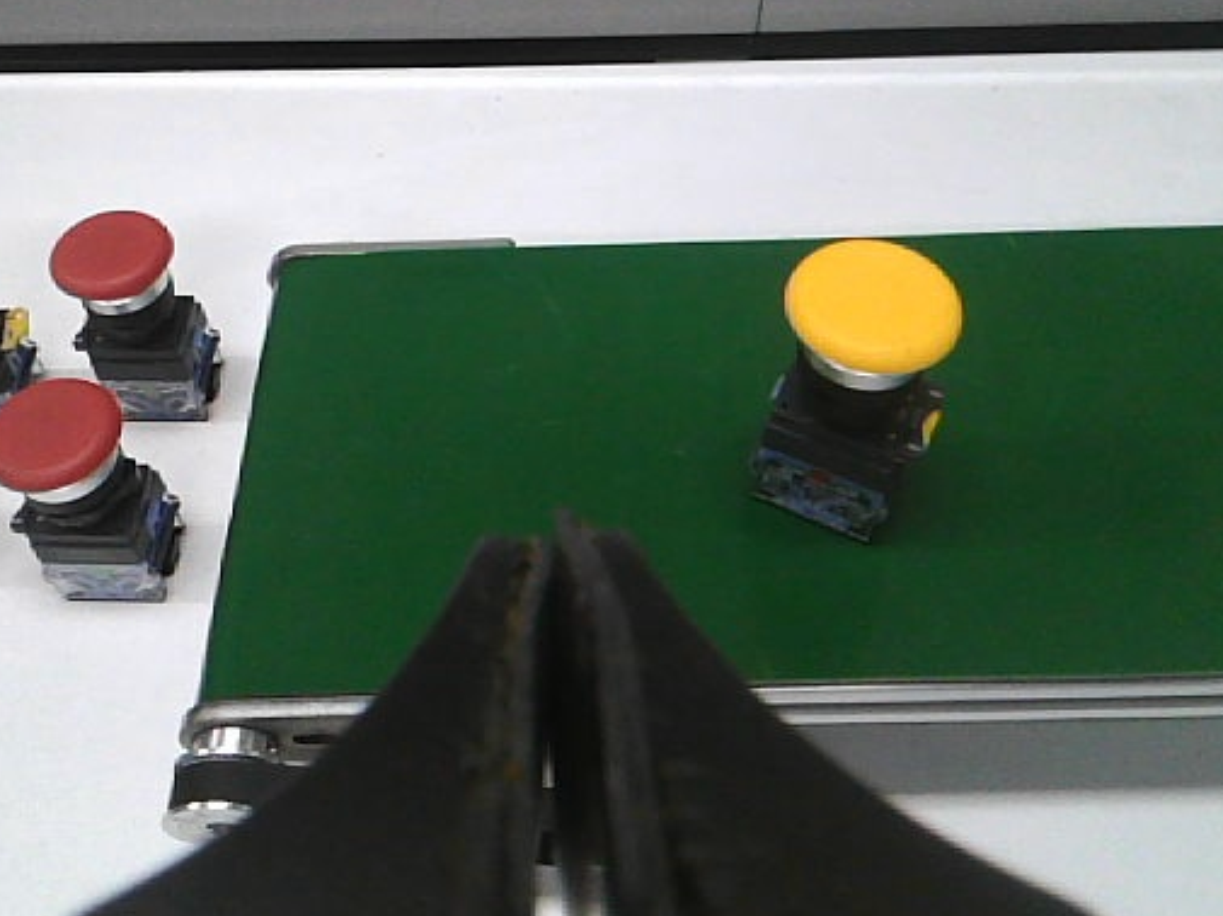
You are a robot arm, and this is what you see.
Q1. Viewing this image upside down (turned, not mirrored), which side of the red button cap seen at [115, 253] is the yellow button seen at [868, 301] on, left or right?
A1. Left

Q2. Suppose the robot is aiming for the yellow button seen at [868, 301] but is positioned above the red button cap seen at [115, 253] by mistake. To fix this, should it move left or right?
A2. Right

